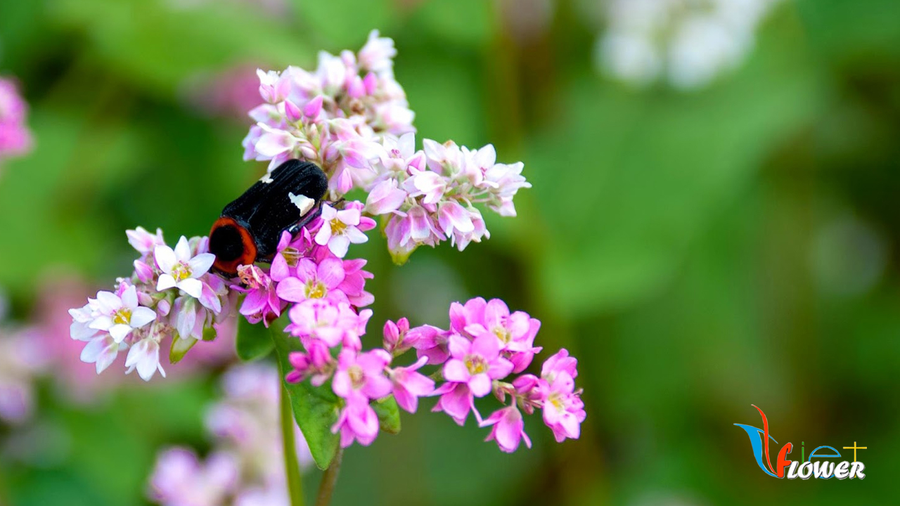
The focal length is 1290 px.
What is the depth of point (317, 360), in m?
0.133
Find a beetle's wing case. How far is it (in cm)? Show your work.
Pixel: (276, 202)
Endpoints: (247, 230), (316, 166)
Apparent span = √((316 - 247)² + (230 - 166)²) = 94 px
True span ≈ 1.0 cm
Depth = focal length × true span / apparent span = 1290 × 1.0 / 94 = 13.7 cm
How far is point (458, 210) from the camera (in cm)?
14.5
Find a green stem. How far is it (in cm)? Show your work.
Pixel: (290, 450)
Endpoints: (280, 378), (296, 505)
Apparent span = √((296 - 280)² + (505 - 378)²) = 128 px
True span ≈ 1.5 cm
Depth = focal length × true span / apparent span = 1290 × 1.5 / 128 = 15.1 cm
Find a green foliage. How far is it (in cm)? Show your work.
Pixel: (309, 405)
Endpoints: (275, 326), (331, 459)
Apparent span = √((331 - 275)² + (459 - 326)²) = 144 px
True span ≈ 1.6 cm
Depth = focal length × true span / apparent span = 1290 × 1.6 / 144 = 14.3 cm
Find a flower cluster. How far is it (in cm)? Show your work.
Pixel: (332, 284)
Endpoints: (73, 313), (512, 215)
Apparent span = √((512 - 73)² + (313 - 215)²) = 450 px
True span ≈ 5.0 cm
Depth = focal length × true span / apparent span = 1290 × 5.0 / 450 = 14.3 cm
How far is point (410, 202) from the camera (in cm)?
14.5
